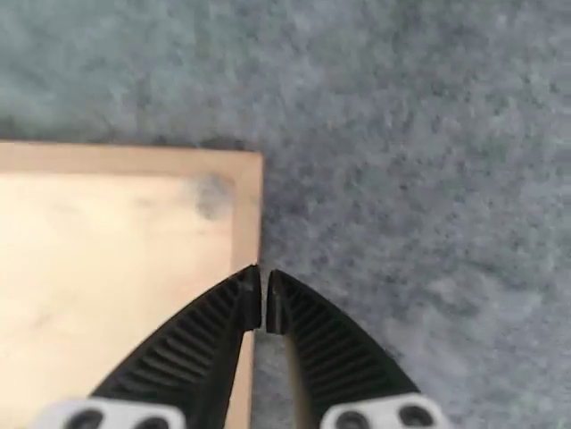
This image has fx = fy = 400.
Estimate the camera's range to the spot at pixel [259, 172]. 14.9 centimetres
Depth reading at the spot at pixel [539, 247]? 17.1 centimetres
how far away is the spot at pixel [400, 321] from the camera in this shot 17.1 centimetres
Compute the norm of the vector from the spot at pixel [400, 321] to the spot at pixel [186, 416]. 11.7 centimetres
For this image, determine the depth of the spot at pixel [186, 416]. 7.5 centimetres
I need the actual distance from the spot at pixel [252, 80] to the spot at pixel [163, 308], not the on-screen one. 9.3 centimetres
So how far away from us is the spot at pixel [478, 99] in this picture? 15.6 centimetres
